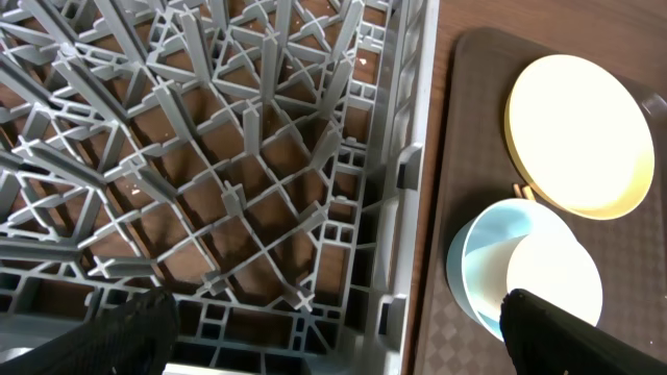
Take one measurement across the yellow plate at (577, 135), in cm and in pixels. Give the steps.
Actual size ≈ 17.9 cm
Edge pixels: (519, 78), (641, 200)
Apparent size = √((641 - 519)² + (200 - 78)²) = 173 px
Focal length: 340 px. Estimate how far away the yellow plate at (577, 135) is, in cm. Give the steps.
Distance from the camera = focal length × actual size / apparent size = 340 × 17.9 / 173 = 35.2 cm
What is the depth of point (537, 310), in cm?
7.9
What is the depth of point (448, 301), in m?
0.303
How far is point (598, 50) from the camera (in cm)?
42.2
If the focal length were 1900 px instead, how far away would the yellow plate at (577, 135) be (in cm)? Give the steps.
Distance from the camera = focal length × actual size / apparent size = 1900 × 17.9 / 173 = 196.6 cm
